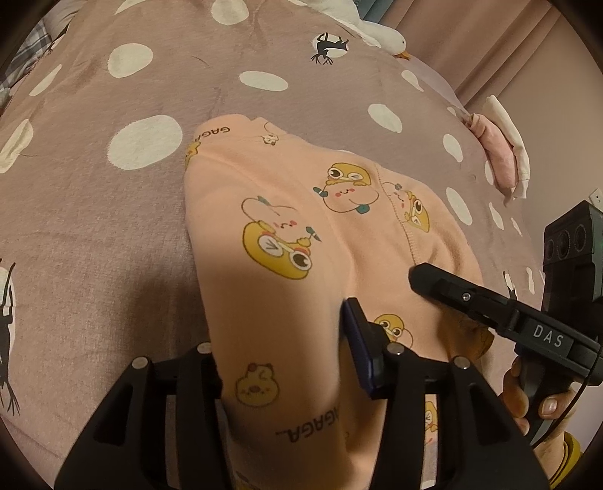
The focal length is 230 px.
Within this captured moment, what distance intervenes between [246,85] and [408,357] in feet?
0.955

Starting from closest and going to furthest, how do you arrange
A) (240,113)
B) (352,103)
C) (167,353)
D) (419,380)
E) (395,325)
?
(419,380), (167,353), (395,325), (240,113), (352,103)

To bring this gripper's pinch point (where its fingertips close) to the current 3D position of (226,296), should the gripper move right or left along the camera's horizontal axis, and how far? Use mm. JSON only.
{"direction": "left", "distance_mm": 27}

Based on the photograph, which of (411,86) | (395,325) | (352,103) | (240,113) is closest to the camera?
(395,325)

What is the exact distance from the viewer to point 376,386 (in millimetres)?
66

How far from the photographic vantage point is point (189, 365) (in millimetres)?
68

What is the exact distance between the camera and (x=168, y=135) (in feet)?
0.480

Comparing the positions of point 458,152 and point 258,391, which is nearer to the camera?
point 258,391

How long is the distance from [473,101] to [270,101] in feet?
4.866

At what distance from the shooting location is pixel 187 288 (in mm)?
107

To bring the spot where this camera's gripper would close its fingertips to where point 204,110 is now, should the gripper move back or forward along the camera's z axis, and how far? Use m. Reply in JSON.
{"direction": "forward", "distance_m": 0.044}

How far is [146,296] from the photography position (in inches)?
3.79

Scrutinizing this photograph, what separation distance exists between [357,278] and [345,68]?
1.196 ft

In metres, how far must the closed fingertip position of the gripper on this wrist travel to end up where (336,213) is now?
0.060

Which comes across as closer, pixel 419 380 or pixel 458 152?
pixel 419 380

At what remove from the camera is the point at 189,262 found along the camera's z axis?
113 mm

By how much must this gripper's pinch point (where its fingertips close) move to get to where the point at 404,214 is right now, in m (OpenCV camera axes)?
(0.072, -0.058, 0.018)

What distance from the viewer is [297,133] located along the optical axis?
202 millimetres

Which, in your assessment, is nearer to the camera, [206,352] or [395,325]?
[206,352]

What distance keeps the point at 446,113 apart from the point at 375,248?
0.503 meters

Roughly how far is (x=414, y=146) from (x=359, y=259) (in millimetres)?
282

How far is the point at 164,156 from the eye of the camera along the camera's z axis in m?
0.137

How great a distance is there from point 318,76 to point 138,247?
1.089 feet

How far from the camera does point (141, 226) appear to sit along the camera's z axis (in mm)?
110

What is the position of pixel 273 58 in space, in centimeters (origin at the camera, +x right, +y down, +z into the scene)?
(-4.1, -28.1, 25.5)

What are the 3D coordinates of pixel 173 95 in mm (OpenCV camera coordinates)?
(-129, -155, 170)

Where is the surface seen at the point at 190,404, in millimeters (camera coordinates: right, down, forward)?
(-33, 46, 52)
